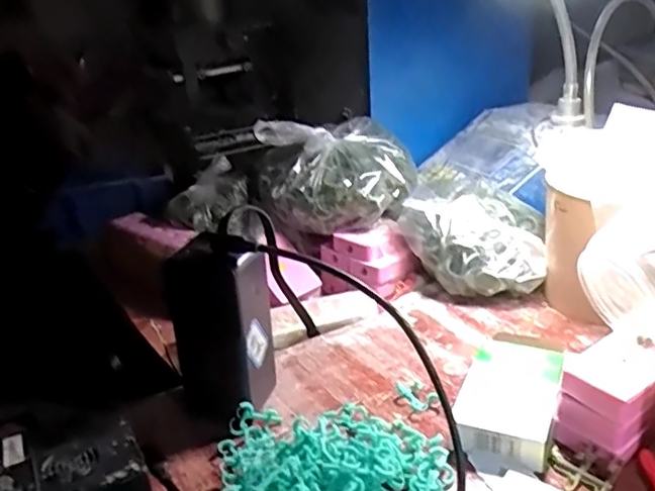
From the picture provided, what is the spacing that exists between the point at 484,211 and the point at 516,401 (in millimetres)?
215

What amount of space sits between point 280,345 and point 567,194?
0.271 meters

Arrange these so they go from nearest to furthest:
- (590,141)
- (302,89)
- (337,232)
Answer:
1. (590,141)
2. (337,232)
3. (302,89)

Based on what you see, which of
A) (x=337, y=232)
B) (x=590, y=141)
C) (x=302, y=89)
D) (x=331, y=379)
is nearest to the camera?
(x=331, y=379)

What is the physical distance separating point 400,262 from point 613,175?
0.204m

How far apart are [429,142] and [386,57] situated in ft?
0.433

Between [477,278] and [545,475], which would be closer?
[545,475]

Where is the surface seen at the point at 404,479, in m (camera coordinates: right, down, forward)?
(0.045, 0.137, 0.361)

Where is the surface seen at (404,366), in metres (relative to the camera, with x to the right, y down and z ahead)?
(0.062, 0.097, 0.494)

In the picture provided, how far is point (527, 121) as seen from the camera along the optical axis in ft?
2.340

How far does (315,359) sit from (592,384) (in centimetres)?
21.6

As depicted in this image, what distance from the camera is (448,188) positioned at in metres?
0.588

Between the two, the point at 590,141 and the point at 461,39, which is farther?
the point at 461,39

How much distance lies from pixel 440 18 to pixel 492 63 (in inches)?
4.45

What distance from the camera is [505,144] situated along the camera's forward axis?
0.707 meters

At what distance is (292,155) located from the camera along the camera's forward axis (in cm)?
63.3

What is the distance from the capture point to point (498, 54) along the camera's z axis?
73.0 cm

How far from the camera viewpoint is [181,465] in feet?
1.342

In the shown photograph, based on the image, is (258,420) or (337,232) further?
(337,232)

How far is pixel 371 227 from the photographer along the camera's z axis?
62.1cm

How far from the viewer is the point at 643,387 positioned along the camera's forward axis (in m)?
0.374

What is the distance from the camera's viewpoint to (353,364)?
50.2cm

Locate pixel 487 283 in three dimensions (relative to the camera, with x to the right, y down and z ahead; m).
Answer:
(0.146, 0.034, 0.560)
